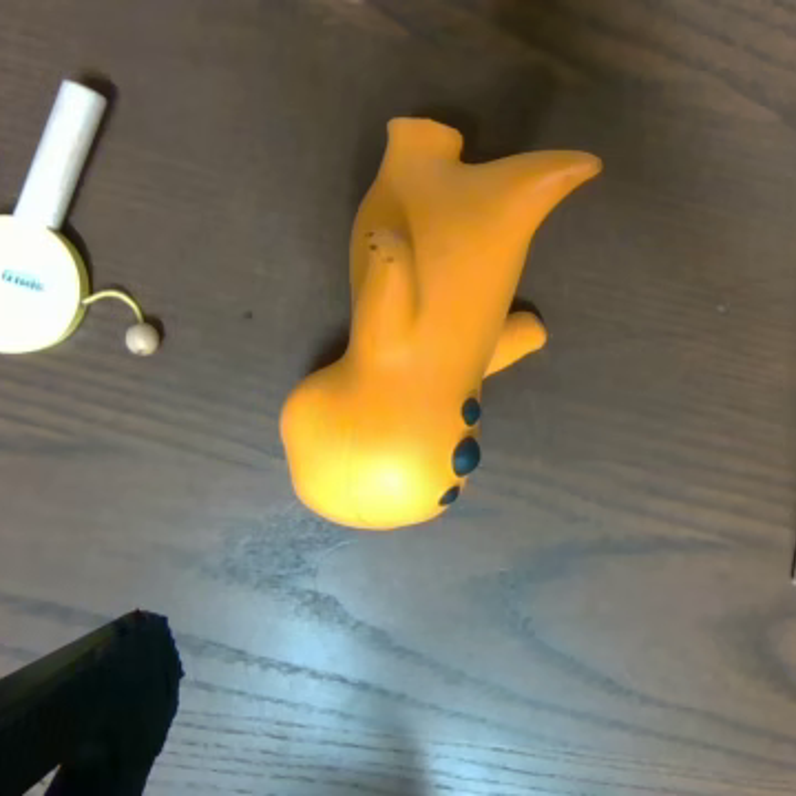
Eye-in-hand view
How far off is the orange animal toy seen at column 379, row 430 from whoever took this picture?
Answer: 0.228 m.
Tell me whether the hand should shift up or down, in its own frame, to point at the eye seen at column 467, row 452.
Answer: Down.
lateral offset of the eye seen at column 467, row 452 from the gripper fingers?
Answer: 0.012 m left.
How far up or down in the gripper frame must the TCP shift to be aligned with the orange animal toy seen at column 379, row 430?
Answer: 0.037 m down.
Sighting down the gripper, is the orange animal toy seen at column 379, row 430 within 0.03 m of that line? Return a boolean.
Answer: False
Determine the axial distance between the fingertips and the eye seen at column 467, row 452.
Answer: 0.134 m.
